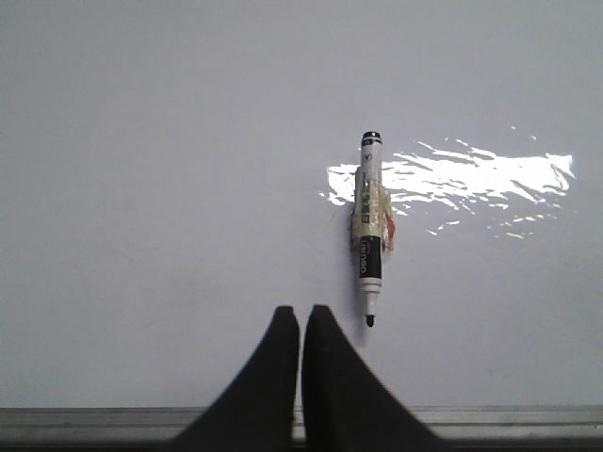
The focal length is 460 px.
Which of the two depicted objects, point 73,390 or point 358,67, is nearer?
point 73,390

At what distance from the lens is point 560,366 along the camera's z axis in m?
0.300

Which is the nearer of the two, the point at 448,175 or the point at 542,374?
the point at 542,374

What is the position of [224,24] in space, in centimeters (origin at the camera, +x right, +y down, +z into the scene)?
(-6.8, -16.0, 41.1)

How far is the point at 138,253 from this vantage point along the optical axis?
12.77 inches

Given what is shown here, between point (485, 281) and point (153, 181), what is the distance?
250 mm

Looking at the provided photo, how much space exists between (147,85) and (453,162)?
0.254 m

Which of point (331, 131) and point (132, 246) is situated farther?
point (331, 131)

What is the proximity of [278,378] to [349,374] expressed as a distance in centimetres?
1.2

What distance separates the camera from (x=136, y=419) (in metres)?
0.278

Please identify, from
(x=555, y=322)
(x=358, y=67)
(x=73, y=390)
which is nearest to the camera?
(x=73, y=390)

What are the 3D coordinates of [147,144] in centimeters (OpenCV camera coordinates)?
(-12.0, -4.9, 36.1)

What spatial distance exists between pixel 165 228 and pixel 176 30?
186 mm

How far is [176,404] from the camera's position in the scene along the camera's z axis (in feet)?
0.934

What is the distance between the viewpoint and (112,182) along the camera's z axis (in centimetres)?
34.7

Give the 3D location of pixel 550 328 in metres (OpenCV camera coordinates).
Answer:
(0.164, 0.080, 0.310)

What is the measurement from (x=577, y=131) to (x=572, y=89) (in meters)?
0.040

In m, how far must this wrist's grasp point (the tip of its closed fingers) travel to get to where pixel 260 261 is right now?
0.210

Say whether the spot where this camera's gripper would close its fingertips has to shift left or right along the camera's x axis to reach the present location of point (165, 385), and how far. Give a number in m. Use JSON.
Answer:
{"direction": "left", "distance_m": 0.084}

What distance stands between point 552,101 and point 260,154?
24.1 cm

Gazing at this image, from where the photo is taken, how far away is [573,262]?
328 mm

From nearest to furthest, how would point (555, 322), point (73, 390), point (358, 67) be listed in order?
point (73, 390)
point (555, 322)
point (358, 67)

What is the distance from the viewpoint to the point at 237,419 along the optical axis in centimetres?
6.8

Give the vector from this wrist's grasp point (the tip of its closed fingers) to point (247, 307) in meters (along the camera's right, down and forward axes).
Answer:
(-0.036, 0.034, 0.194)

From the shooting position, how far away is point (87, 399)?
0.285 meters

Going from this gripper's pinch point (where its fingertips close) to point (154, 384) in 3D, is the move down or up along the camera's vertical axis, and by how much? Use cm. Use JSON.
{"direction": "down", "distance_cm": 7.7}

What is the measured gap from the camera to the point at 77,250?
32.5 cm
